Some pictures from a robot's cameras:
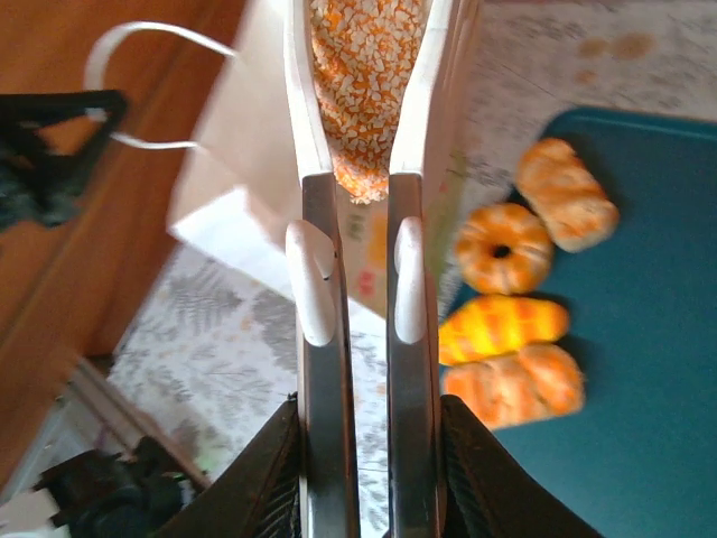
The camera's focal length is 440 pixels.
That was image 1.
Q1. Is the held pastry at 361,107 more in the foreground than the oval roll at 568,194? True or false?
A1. true

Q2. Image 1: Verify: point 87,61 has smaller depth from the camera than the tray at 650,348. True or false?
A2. false

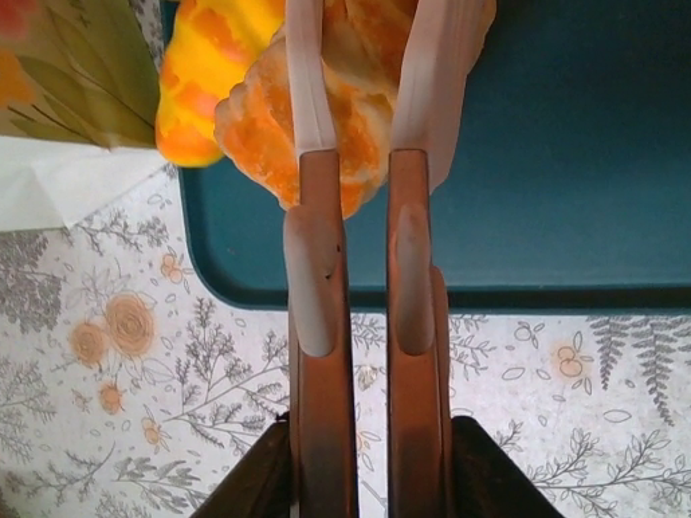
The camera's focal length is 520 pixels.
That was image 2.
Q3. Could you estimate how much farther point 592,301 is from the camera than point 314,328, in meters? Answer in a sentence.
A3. The difference in camera distance, point 592,301 minus point 314,328, is 0.118 meters.

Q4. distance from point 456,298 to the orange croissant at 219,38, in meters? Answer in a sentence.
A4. In the real scene, point 456,298 and the orange croissant at 219,38 are separated by 0.148 meters, point to point.

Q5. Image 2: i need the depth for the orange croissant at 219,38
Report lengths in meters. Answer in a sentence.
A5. Looking through the camera, the orange croissant at 219,38 is about 0.218 meters away.

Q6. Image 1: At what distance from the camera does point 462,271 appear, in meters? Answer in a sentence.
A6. Point 462,271 has a depth from the camera of 0.412 meters.

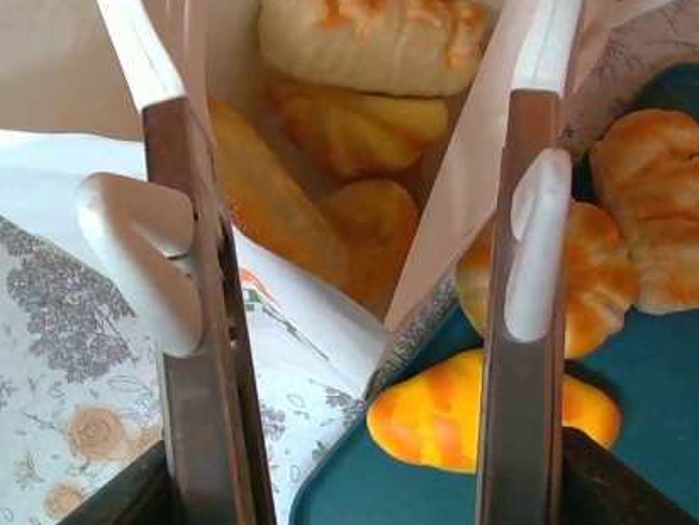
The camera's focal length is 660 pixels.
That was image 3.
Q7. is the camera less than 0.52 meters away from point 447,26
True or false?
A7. true

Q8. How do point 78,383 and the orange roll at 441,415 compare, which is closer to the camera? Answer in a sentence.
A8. In the depth comparison of point 78,383 and the orange roll at 441,415, the closer one is the orange roll at 441,415.

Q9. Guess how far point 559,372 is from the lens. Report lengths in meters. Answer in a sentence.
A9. Point 559,372 is at a depth of 0.081 meters.

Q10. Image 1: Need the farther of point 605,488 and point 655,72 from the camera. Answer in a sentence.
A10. Out of point 605,488 and point 655,72, the one further from the camera is point 655,72.

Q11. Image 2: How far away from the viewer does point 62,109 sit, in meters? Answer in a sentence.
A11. Point 62,109 has a depth from the camera of 0.224 meters.

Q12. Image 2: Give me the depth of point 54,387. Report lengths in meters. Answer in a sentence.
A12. The depth at point 54,387 is 0.359 meters.

